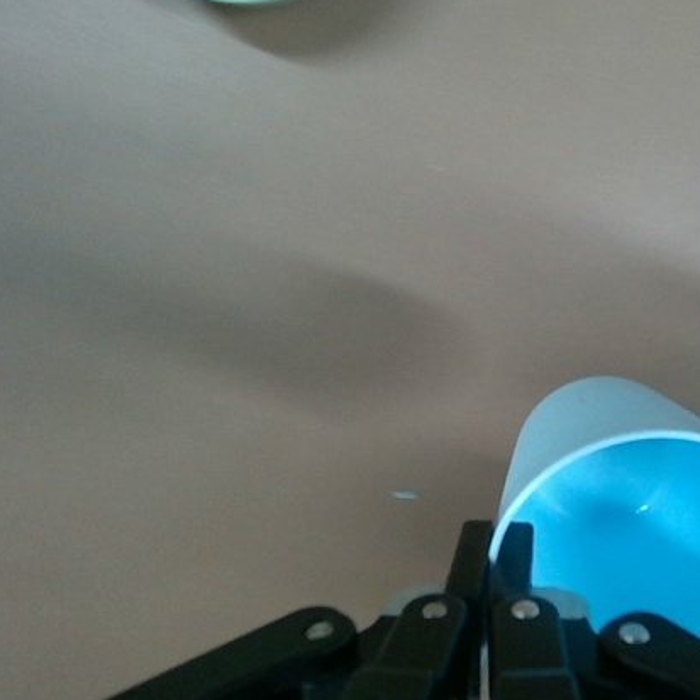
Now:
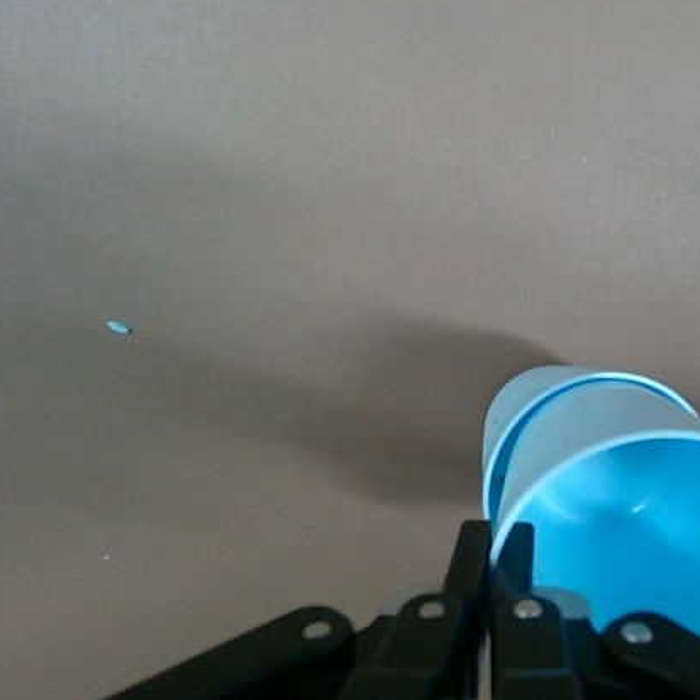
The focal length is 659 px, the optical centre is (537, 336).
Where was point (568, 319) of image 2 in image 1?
hidden
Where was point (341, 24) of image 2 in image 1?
[554, 313]
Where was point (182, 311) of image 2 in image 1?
[447, 485]
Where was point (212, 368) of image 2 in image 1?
[463, 519]
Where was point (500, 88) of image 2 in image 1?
[648, 346]
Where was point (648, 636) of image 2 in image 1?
on the gripper
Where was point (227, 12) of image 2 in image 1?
[488, 310]
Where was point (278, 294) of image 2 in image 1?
[506, 473]
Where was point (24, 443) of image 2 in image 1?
[348, 565]
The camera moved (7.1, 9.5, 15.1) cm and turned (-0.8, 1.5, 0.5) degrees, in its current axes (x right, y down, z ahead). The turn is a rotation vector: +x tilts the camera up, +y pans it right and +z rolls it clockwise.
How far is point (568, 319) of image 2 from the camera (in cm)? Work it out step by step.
In image 1: hidden, so can't triangulate
Depth ~ 27.5 cm
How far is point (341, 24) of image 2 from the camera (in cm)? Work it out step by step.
In image 1: (554, 313)
Lens distortion: small
With the camera's turn undone = (554, 313) rotated by (0.8, -1.5, -0.5) degrees = (537, 304)
Disparity in y = 304 - 24 = 280 px
Pixels from centre = 304 - 336 = -32 px
Depth = (focal length * move down - pixels from centre * move ahead) / disparity = (659 * 9.5 - (-32) * 15.1) / 280 = (6260.5 - (-483.2)) / 280 = 6743.7 / 280 = 24.1 cm
